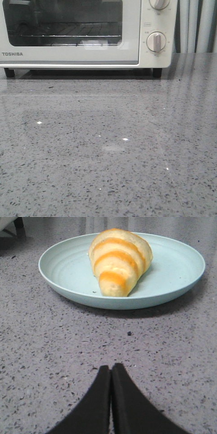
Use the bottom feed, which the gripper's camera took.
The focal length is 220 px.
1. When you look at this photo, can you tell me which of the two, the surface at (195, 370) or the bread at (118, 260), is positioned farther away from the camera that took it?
The bread at (118, 260).
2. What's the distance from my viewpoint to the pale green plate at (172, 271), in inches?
11.6in.
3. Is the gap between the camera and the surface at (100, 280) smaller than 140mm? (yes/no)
No.
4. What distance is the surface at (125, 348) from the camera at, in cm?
19.1cm.
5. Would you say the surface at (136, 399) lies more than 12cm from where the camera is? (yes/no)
No.
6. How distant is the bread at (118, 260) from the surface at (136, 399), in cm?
19.5cm.
